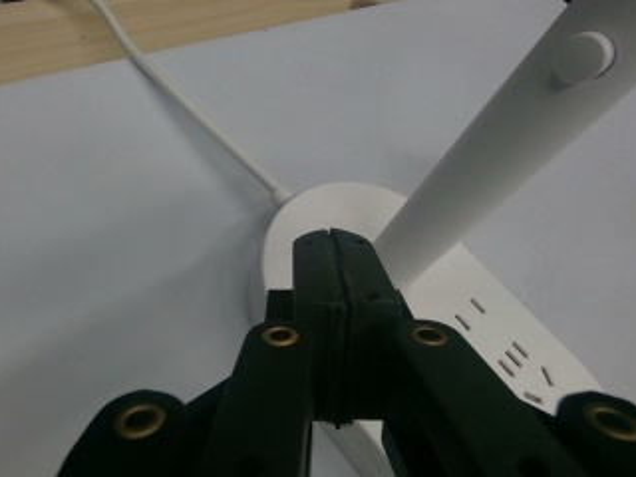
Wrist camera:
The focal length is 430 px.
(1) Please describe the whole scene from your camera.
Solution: My dark gripper fingers are closed together in front of a white device with a round base and a long slanted arm. A white power strip with socket slots lies beside it, and a cable runs away toward the upper left. Everything rests on a pale surface, with light wood along the top left.
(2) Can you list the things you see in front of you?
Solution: I see my dark gripper, a white device with a round base and a slanted arm, a white cable, a white power strip with socket slots, and a pale surface with a wooden edge.
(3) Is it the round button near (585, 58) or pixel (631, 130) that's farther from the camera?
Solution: Pixel (631, 130).
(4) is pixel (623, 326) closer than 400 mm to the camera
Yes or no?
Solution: Yes.
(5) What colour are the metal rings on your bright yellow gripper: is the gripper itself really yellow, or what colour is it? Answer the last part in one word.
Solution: Black
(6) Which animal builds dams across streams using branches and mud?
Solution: The beaver
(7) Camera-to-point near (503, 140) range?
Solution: Approximately 109 mm.
